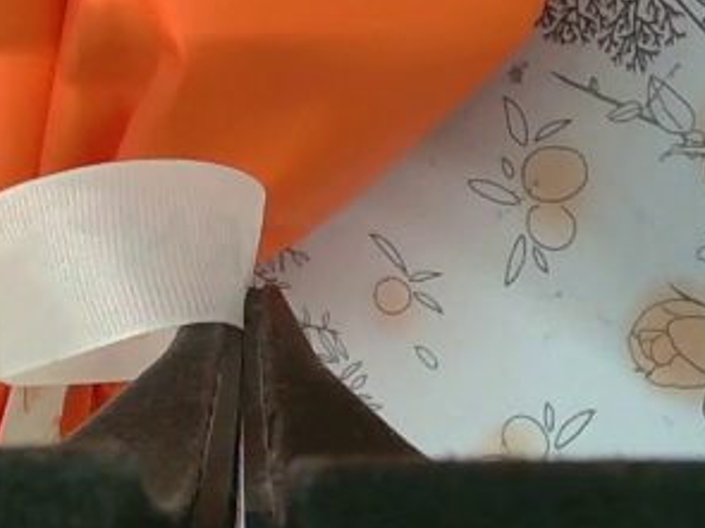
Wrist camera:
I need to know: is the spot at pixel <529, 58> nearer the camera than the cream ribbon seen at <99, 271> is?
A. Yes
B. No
B
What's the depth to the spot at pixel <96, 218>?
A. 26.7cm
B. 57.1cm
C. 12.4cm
C
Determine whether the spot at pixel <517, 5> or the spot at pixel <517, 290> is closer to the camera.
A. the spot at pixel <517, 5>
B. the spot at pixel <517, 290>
A
